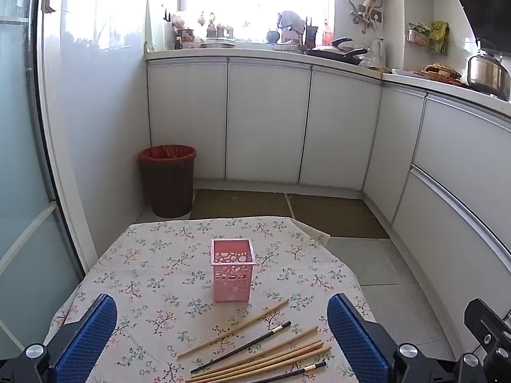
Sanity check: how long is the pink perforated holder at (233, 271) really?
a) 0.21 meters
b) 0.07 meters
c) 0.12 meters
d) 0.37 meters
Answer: c
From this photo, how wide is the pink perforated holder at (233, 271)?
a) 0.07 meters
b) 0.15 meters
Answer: a
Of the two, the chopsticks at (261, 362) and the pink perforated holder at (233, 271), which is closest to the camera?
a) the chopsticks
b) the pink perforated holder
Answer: a
